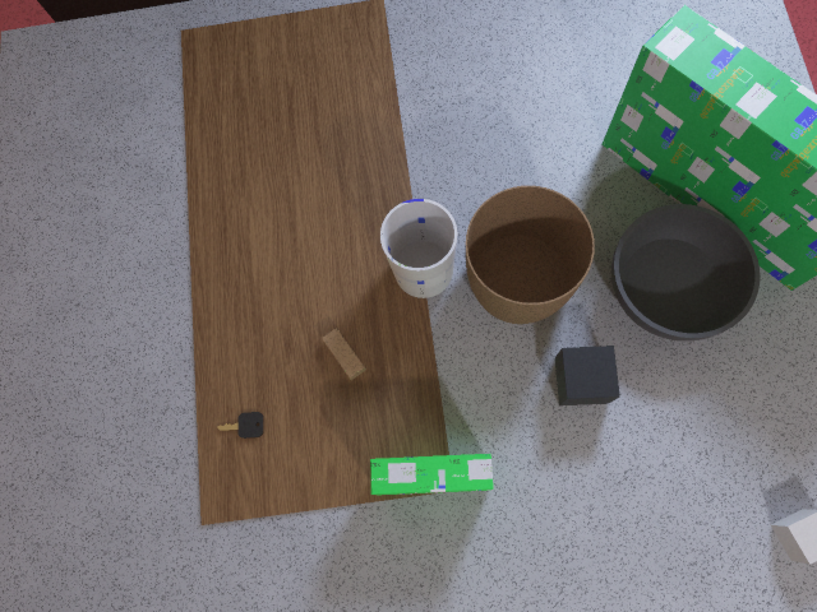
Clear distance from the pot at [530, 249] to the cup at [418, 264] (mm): 8mm
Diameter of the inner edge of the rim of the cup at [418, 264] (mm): 64mm
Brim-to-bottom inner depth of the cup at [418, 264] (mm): 91mm
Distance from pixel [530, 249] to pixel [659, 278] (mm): 131mm
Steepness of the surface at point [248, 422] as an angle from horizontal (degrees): 0 degrees
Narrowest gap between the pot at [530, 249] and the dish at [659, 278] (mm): 29mm
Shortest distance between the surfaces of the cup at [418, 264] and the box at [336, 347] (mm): 77mm
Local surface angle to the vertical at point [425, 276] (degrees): 2 degrees
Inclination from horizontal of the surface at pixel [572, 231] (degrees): 87 degrees
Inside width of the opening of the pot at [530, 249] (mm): 110mm
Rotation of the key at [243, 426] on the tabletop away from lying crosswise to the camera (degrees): 4 degrees
